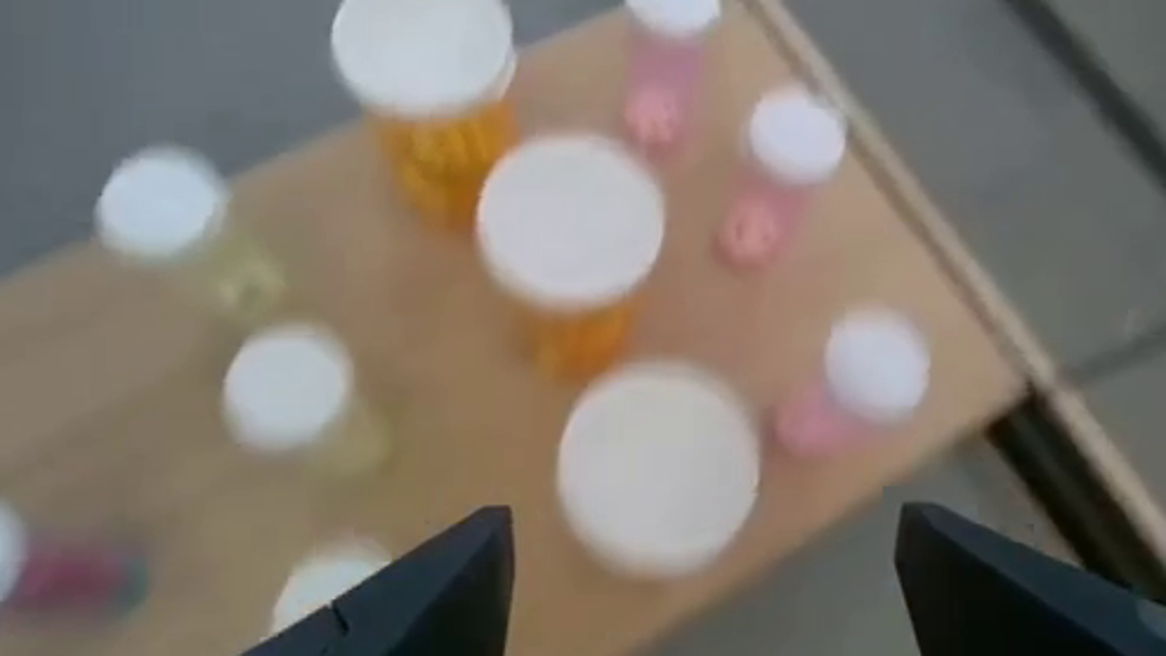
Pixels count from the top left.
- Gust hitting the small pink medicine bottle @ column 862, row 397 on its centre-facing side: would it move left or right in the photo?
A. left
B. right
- B
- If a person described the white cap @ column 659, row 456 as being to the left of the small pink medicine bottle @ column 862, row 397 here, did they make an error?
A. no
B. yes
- A
